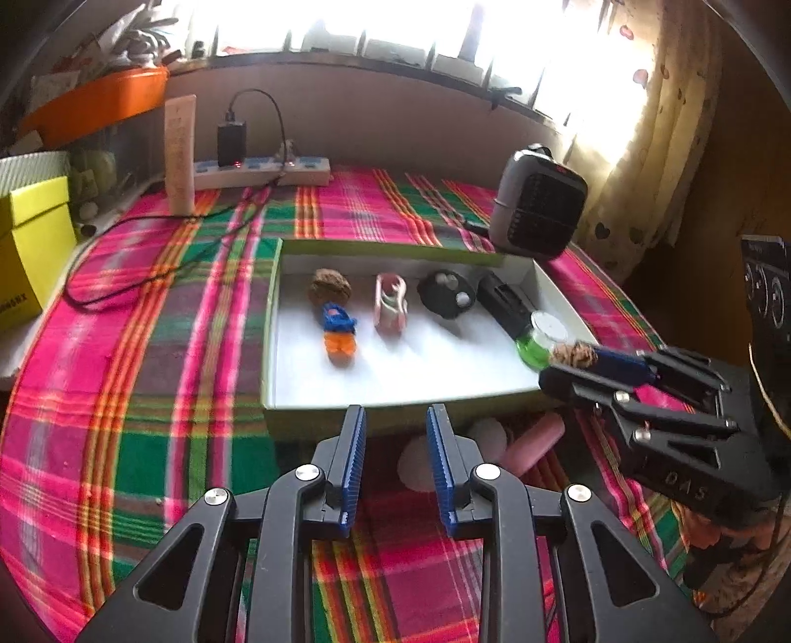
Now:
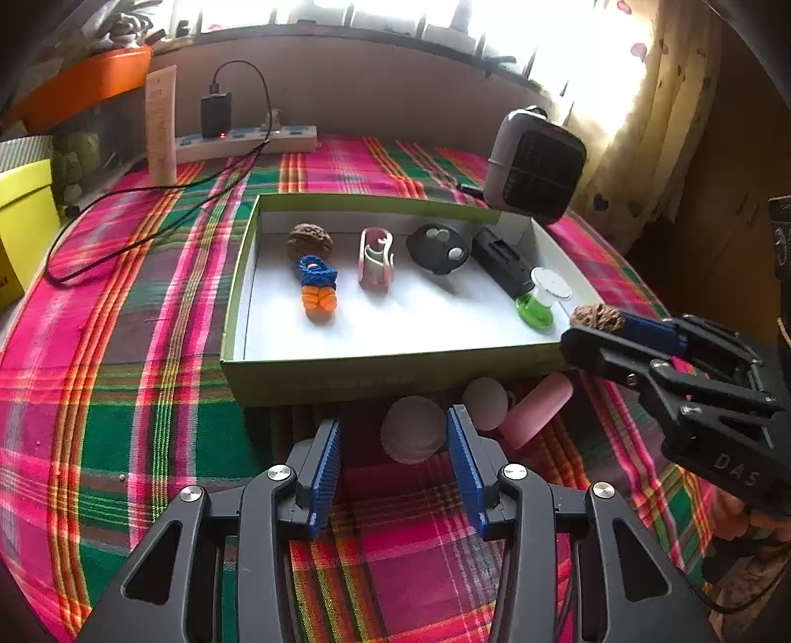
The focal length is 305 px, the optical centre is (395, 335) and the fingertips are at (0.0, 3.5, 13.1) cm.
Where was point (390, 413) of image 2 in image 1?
[406, 450]
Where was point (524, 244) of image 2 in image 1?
[526, 284]
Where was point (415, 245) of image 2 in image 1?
[426, 291]
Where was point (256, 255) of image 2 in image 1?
[279, 297]
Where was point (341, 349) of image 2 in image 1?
[361, 394]
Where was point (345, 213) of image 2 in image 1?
[362, 258]
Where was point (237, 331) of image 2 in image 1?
[270, 376]
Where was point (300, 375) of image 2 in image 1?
[331, 419]
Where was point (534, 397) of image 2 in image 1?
[531, 435]
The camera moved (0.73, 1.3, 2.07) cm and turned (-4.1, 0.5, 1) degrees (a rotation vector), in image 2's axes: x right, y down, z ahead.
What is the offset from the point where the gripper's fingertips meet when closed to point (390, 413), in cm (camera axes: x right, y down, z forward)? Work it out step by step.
Match in image 1: (406, 450)
Lens distortion: small
With the camera's turn undone = (406, 450) rotated by (4.1, -0.5, -1) degrees = (405, 425)
Disparity in x = 405 - 390 = 15 px
Pixels from centre = 405 - 395 = 10 px
Depth = (focal length * move right - pixels from centre * move ahead) / disparity = (305 * 0.73 - 10 * 2.07) / 15 = (222.65 - 20.7) / 15 = 201.95 / 15 = 13.5 cm
Right of the camera = (x - centre x) * depth / focal length = (390 - 395) * 13.5 / 305 = -0.2 cm
Down from the camera = (y - centre y) * depth / focal length = (413 - 335) * 13.5 / 305 = 3.5 cm
Offset = (right, down, depth) - fingertips = (-0.2, 3.5, 13.5) - (0.0, 3.5, 13.1) = (-0.2, 0.0, 0.4) cm
If I closed now, would that point be between the fingertips? yes
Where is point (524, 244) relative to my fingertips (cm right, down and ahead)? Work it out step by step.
Match in image 1: (526, 284)
Lens distortion: too large to triangulate
Depth by eye ≈ 26.9 cm
Right of the camera ≈ 12.5 cm
Down from the camera ≈ -8.9 cm
Offset = (right, down, depth) - fingertips = (12.5, -8.9, 26.9) - (0.0, 3.5, 13.1) = (12.5, -12.4, 13.8) cm
If I closed now, would that point be between the fingertips? no
